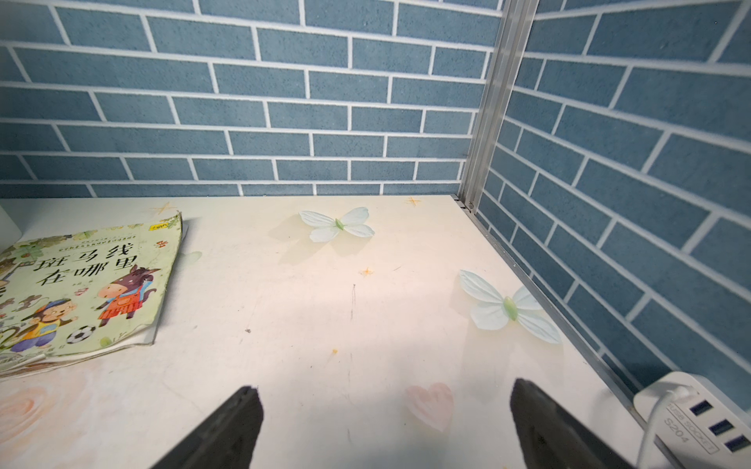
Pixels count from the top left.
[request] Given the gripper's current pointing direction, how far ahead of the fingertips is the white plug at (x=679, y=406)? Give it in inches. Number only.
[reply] 2.8
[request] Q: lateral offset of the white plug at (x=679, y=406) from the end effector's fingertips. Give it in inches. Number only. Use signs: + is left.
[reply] -9.3
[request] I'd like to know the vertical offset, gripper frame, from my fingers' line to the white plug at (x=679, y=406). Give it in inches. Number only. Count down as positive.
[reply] 4.4
